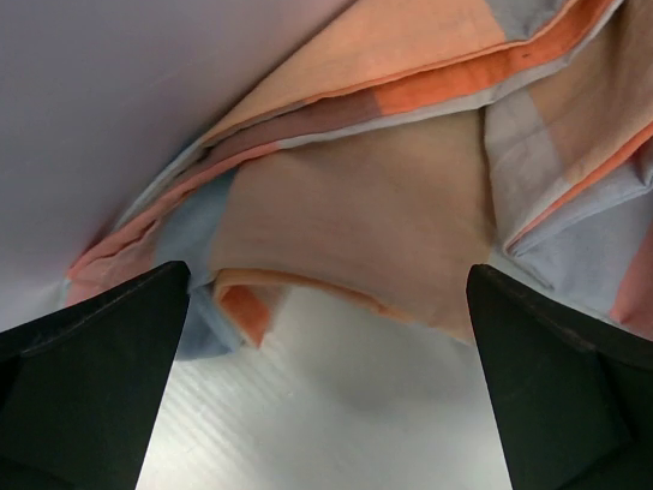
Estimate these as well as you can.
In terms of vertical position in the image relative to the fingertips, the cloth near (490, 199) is further up.
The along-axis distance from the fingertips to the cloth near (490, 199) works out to 3.7 centimetres.
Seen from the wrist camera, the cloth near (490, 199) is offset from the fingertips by 6.0 centimetres right.
